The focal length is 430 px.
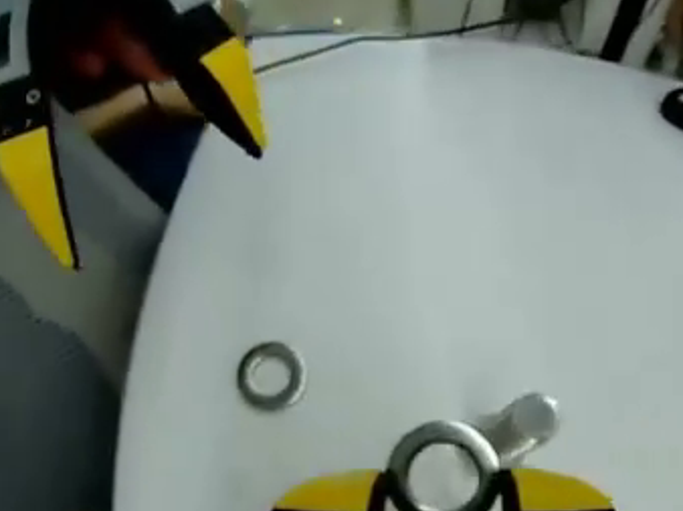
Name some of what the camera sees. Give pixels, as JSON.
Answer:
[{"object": "silver metal ring washer", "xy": [441, 473]}]

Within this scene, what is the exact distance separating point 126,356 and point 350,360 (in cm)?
14.3

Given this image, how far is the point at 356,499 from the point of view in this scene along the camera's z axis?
85mm

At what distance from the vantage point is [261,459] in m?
0.19

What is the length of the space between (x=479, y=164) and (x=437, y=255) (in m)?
0.09

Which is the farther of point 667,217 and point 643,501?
point 667,217

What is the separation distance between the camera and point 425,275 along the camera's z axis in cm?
23.7

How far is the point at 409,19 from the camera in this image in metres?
2.15

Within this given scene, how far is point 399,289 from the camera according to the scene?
0.23 m

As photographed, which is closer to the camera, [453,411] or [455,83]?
[453,411]

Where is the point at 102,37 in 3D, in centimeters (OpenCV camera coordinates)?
(-11.4, -9.8, 15.5)

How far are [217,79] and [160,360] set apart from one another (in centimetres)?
14.9

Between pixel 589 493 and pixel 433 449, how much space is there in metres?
0.12

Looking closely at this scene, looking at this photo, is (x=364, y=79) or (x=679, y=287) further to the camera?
(x=364, y=79)

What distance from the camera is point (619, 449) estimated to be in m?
0.17

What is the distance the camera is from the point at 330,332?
222 mm

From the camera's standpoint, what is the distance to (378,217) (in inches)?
10.36

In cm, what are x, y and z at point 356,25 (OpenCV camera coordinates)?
(3.0, -127.3, 214.0)
